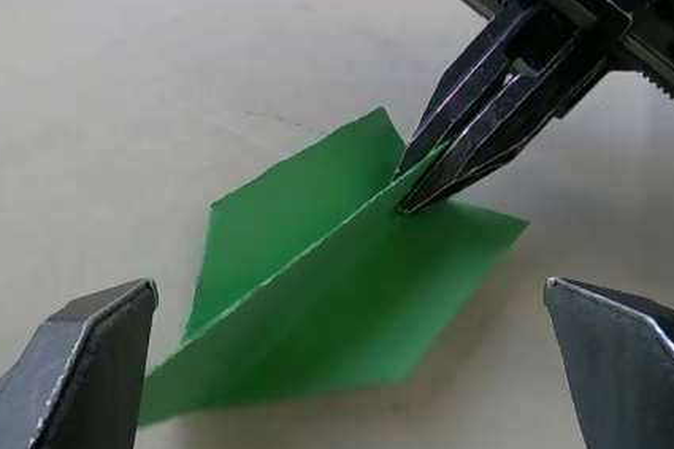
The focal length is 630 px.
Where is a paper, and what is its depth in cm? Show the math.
Position in the image: (327, 291)
Edges: (210, 224), (401, 378)
Span in pixels = √((401 − 210)² + (378 − 224)²) = 245 px
Physical span ≈ 7.4 cm
Distance = focal length × physical span ÷ span in pixels = 630 × 7.4 ÷ 245 = 19.0 cm
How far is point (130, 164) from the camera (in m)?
0.212
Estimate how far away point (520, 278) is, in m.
0.202
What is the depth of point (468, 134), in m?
0.181
